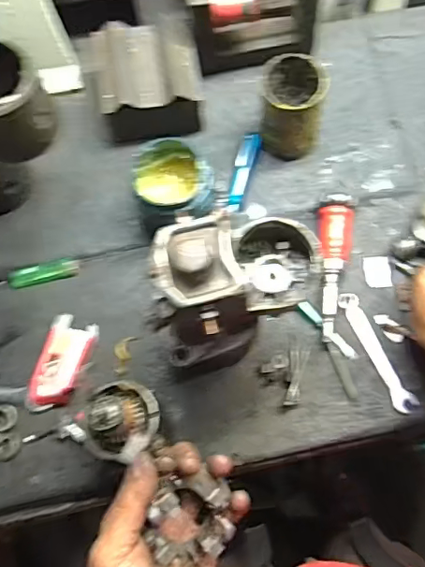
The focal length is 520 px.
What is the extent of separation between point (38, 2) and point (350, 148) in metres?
0.514

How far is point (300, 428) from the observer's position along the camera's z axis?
23.89 inches

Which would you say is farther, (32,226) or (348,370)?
(32,226)

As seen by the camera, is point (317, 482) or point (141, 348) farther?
point (317, 482)

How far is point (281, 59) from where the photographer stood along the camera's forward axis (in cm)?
62.4

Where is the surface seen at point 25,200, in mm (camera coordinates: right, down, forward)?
(-243, -108, 715)

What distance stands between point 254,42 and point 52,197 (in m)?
0.346

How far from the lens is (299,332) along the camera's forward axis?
637mm

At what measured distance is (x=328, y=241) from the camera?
2.119ft

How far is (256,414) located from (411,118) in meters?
0.465

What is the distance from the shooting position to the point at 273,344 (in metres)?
0.643

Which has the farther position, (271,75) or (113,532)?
(271,75)

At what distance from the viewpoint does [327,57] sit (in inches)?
29.75

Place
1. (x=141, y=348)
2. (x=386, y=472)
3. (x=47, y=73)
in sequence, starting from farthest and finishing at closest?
(x=386, y=472)
(x=47, y=73)
(x=141, y=348)

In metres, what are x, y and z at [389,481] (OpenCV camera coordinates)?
(0.443, 0.493, 1.263)

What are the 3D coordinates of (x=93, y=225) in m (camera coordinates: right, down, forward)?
(-0.154, -0.075, 0.703)

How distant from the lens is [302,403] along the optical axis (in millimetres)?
614

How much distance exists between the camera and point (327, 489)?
4.492ft

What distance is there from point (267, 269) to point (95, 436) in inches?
9.39

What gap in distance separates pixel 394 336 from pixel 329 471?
0.853 metres

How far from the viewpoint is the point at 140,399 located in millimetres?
527

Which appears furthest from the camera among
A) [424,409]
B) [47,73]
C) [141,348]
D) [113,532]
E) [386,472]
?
[386,472]

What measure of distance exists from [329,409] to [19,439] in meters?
0.370
